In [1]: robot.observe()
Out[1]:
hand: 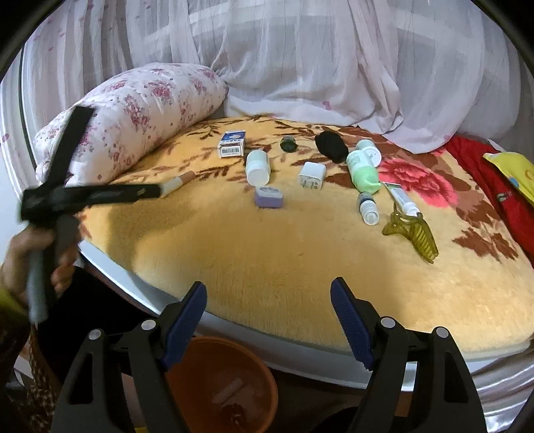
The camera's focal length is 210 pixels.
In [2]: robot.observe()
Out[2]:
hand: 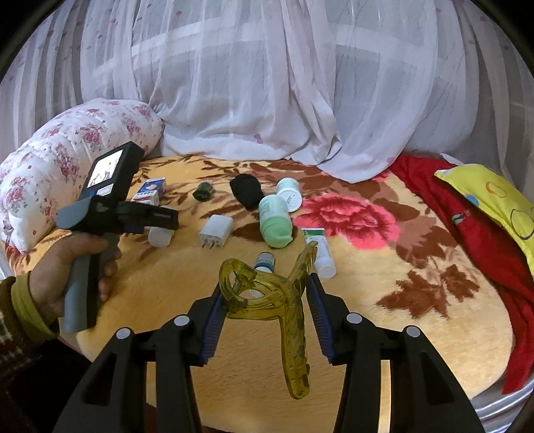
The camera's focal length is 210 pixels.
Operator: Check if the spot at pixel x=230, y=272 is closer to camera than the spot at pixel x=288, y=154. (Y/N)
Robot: Y
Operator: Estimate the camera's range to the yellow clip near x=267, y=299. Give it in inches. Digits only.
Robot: 4.0
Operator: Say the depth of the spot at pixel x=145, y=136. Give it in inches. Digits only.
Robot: 22.4
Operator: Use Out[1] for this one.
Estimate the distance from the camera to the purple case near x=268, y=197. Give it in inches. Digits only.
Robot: 9.1
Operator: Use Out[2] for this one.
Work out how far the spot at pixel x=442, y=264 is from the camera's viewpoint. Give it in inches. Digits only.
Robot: 9.6
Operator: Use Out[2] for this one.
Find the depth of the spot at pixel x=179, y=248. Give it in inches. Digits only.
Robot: 11.2
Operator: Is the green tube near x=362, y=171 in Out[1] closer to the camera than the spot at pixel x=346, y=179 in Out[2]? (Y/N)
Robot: Y
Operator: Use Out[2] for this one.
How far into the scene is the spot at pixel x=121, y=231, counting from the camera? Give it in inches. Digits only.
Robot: 6.5
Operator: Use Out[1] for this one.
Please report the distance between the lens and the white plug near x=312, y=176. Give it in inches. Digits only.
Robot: 12.2
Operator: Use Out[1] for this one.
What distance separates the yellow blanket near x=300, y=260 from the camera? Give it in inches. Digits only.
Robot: 6.9
